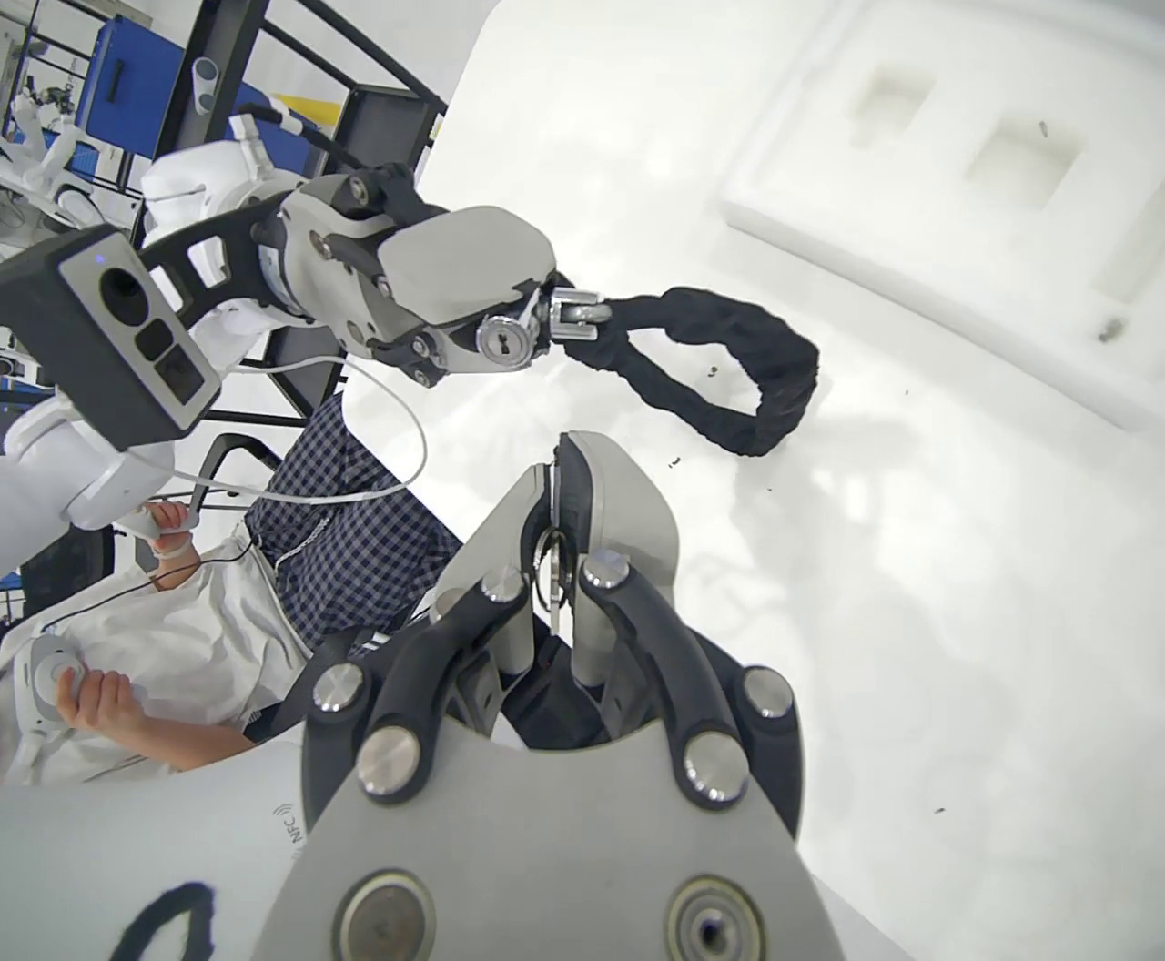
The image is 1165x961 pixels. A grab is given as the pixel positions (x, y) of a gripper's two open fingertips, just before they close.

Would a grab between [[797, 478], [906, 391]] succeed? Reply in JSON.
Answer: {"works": false, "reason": "misses"}

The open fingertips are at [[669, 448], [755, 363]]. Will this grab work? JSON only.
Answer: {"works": false, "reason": "finger_hits_object"}

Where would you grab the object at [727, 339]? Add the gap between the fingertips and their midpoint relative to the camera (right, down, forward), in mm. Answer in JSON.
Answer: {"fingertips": [[690, 382], [747, 282]], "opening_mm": 43, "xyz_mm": [59, -51, 169]}

